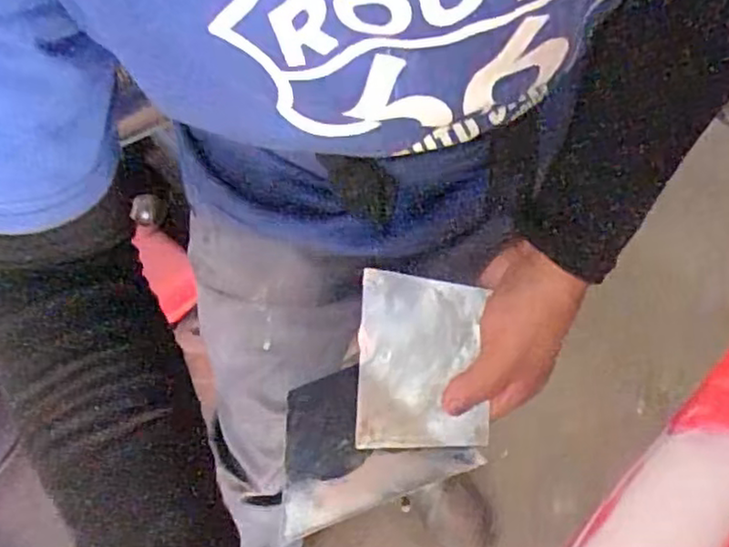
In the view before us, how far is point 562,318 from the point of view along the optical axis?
0.42 meters

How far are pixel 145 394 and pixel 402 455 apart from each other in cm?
21.7

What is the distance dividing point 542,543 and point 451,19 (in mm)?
1021

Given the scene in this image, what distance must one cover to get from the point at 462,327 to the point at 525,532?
2.567 ft

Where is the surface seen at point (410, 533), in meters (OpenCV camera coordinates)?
(0.075, 0.427, 1.095)

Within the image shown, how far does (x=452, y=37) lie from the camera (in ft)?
0.89

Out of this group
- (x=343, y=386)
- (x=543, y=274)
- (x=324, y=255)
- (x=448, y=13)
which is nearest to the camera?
(x=448, y=13)

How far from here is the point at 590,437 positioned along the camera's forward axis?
4.030 ft

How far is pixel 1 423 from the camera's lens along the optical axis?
1046 mm

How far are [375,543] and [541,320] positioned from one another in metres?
0.79

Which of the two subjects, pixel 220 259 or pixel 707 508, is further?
pixel 220 259

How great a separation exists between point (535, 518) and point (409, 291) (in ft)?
2.65

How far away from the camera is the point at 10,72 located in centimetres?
24.7

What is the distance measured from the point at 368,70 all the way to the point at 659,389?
1.18 meters

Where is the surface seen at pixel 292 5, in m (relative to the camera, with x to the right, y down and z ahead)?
(-0.026, -0.095, 0.246)

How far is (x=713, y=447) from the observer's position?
29.4 centimetres

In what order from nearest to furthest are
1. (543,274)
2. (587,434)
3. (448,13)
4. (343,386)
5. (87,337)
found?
(448,13), (87,337), (543,274), (343,386), (587,434)

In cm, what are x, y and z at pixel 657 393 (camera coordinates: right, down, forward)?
(54.5, 22.5, 128.3)

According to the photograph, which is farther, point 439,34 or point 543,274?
point 543,274

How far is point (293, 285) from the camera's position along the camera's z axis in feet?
1.94

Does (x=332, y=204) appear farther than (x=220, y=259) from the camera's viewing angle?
No

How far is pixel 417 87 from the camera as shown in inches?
11.79

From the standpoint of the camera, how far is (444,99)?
1.027ft
